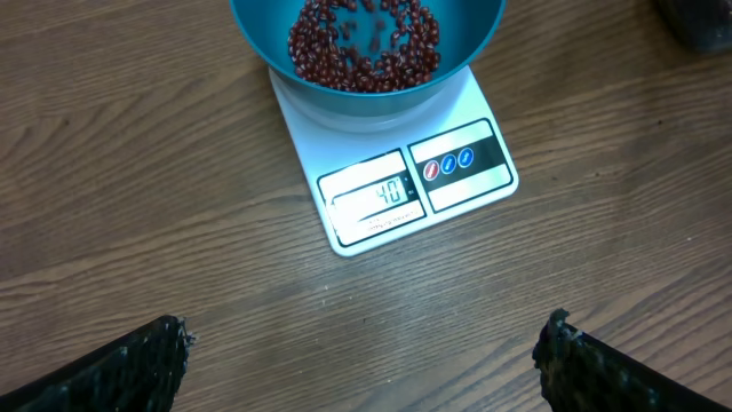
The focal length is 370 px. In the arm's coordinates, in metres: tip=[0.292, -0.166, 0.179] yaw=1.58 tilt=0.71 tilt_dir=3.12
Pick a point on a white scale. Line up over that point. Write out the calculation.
White scale: pixel (405, 169)
Spot straight below the gripper: (360, 315)
Gap right in the image: about 0.033 m
Gap up in the image: about 0.107 m
Image right, in the arm's axes = (cos(yaw), sin(yaw)) = (cos(1.58), sin(1.58)) = (-0.009, 1.000)
Image up, in the arm's axes = (-sin(yaw), cos(yaw)) = (-1.000, -0.009)
Move = gap right * image right + gap up * image up = 0.033 * (-0.009, 1.000) + 0.107 * (-1.000, -0.009) = (-0.107, 0.032) m
Target = tip + move = (0.292, -0.166) + (-0.107, 0.032) = (0.185, -0.134) m
Distance to move = sqrt((-0.107)^2 + 0.032^2) = 0.112 m
Already lined up (within 0.02 m)? 0.112 >= 0.02, so no
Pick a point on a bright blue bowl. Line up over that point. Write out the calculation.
Bright blue bowl: pixel (469, 17)
Spot straight below the gripper: (360, 315)
Gap right in the image: about 0.073 m
Gap up in the image: about 0.199 m
Image right, in the arm's axes = (cos(yaw), sin(yaw)) = (cos(1.58), sin(1.58)) = (-0.009, 1.000)
Image up, in the arm's axes = (-sin(yaw), cos(yaw)) = (-1.000, -0.009)
Move = gap right * image right + gap up * image up = 0.073 * (-0.009, 1.000) + 0.199 * (-1.000, -0.009) = (-0.200, 0.071) m
Target = tip + move = (0.292, -0.166) + (-0.200, 0.071) = (0.092, -0.095) m
Distance to move = sqrt((-0.200)^2 + 0.071^2) = 0.212 m
Already lined up (within 0.02 m)? 0.212 >= 0.02, so no
